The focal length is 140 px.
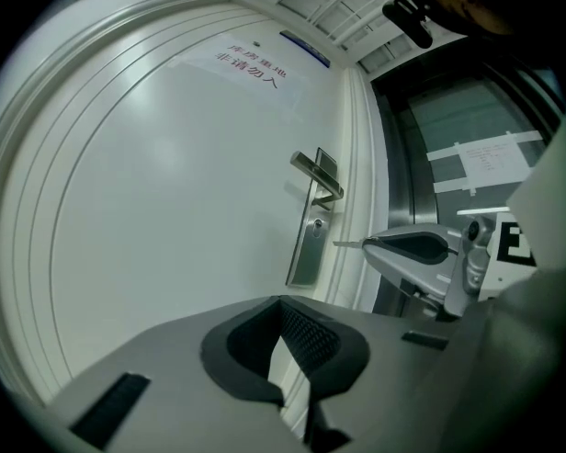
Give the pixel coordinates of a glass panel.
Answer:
[459,108]

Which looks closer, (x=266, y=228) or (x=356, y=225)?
(x=266, y=228)

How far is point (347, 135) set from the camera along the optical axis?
381 mm

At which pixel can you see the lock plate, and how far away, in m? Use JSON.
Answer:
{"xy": [309, 247], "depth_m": 0.278}

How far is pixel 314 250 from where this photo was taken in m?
0.285

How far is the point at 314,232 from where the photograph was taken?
287 millimetres

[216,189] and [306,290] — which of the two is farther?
[306,290]

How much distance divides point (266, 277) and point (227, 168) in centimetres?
20.1

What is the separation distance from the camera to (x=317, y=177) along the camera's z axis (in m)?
0.231

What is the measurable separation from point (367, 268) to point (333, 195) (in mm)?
219

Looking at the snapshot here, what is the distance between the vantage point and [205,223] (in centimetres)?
19.3

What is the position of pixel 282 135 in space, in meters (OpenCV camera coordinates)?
(0.000, -0.199, 0.272)

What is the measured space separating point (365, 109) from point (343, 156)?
1.162 feet

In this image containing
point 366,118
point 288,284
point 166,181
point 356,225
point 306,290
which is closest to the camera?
point 166,181

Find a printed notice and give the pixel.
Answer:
(251, 68)

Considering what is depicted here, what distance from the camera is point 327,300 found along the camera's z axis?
275mm

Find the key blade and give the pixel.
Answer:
[346,243]

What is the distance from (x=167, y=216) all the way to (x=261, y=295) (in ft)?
0.659

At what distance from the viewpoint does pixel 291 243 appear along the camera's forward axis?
0.883 ft

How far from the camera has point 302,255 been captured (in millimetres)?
270

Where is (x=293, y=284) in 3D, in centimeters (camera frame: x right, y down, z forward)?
(2.1, 11.4, 25.9)
